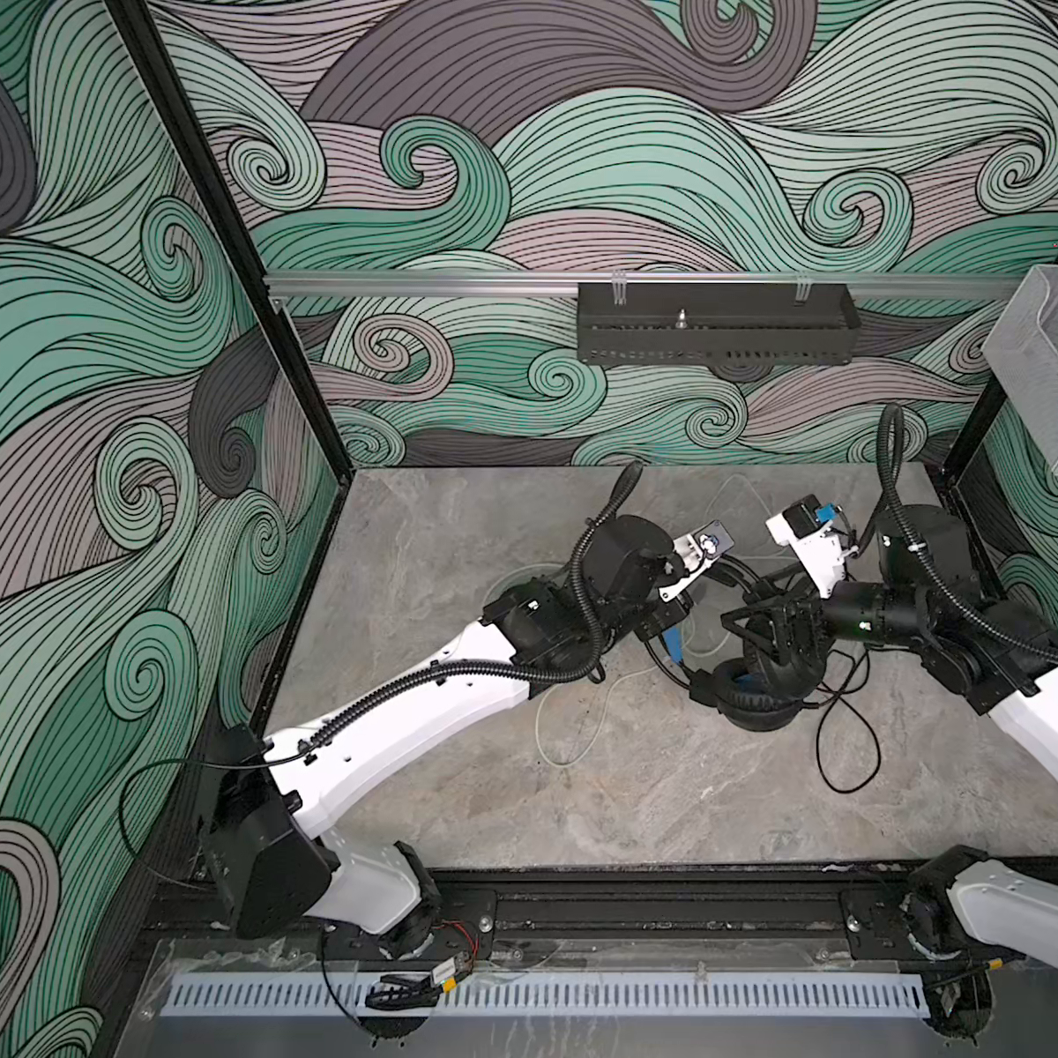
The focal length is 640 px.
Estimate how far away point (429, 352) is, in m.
1.102
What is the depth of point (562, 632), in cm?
50.9
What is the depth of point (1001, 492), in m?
1.152
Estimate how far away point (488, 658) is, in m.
0.490
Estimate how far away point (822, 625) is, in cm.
61.2
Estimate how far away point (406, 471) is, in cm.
125.4
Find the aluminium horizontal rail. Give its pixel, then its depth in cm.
(897, 281), 98.1 cm
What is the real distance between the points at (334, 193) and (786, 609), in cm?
83.0
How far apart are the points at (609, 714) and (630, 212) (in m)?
0.720
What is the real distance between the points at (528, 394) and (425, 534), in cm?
31.5
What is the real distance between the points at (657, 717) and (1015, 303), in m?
0.811
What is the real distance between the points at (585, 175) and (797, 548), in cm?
60.9
